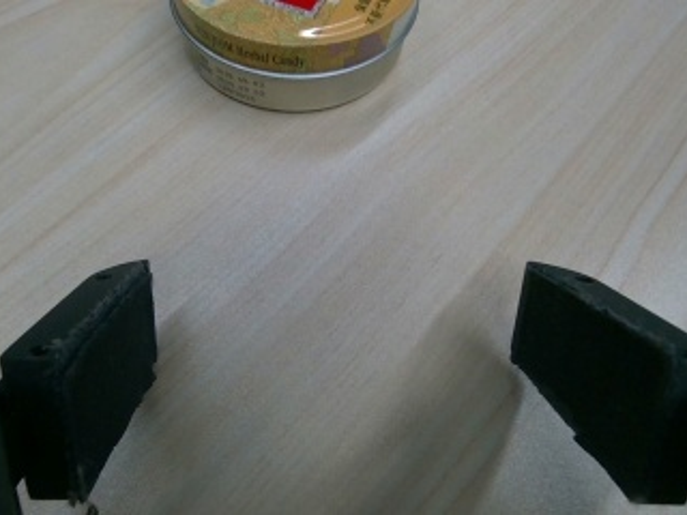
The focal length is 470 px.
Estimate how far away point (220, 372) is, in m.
0.104
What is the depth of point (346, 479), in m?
0.096
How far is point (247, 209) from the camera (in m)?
0.121
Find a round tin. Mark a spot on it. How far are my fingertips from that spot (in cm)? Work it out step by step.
Where the fingertips would meet: pixel (334, 288), depth ≈ 11.4 cm
Round tin: pixel (288, 54), depth ≈ 11.4 cm
Ahead = object depth − fingertip depth = 11.4 − 11.4 = 0.0 cm
Right of the fingertips ≈ -1.1 cm
Down from the fingertips ≈ -5.8 cm
Total distance = √(ahead² + right² + down²) = √(0.0² + (-1.1)² + (-5.8)²) = 5.9 cm
